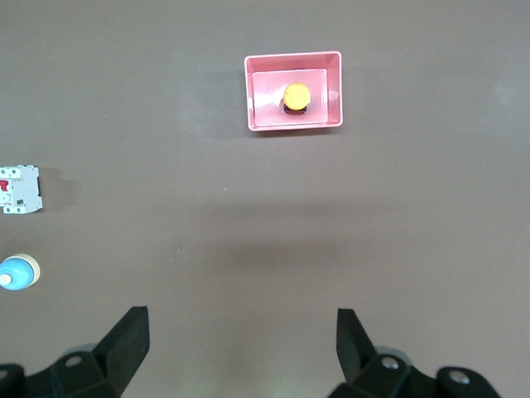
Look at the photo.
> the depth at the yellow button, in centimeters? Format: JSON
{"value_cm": 46.7}
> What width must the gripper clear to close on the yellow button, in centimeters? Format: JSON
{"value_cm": 3.9}
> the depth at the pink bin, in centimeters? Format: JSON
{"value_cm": 53.8}
